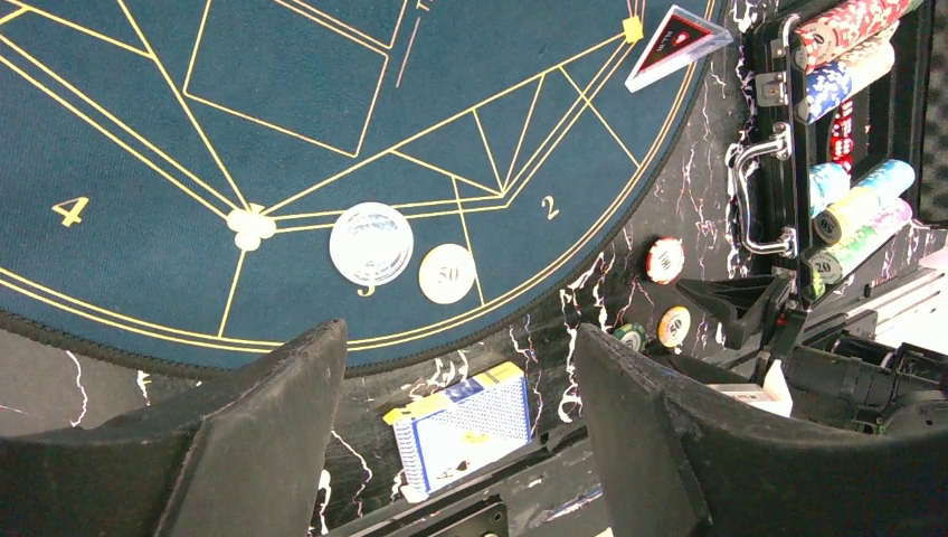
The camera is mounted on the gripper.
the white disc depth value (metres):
0.292
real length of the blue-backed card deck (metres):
0.100
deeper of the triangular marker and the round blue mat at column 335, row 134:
triangular marker
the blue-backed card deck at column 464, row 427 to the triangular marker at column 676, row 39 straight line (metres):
0.318
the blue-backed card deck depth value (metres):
0.343
